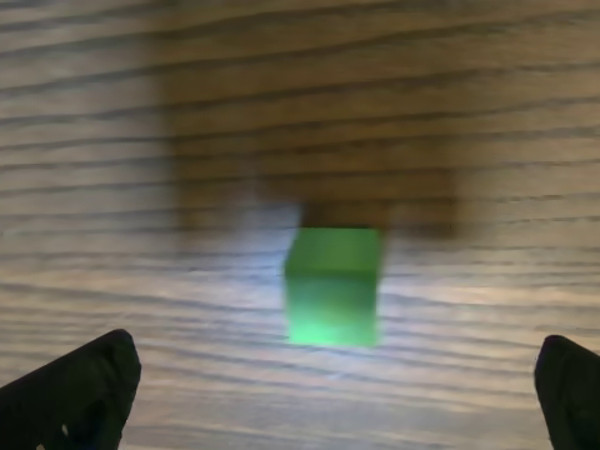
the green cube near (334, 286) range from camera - 4.4 inches.
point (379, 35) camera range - 4.5 inches.
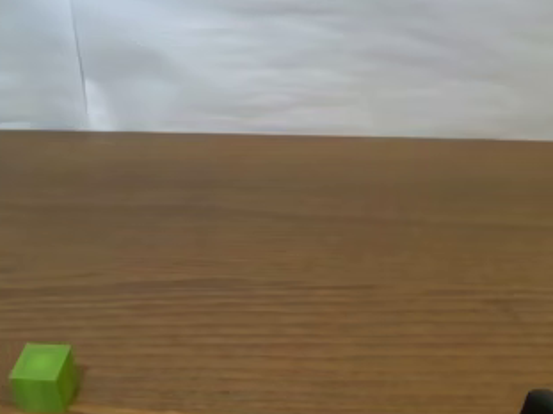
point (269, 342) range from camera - 14.1 inches.
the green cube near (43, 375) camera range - 11.5 inches.
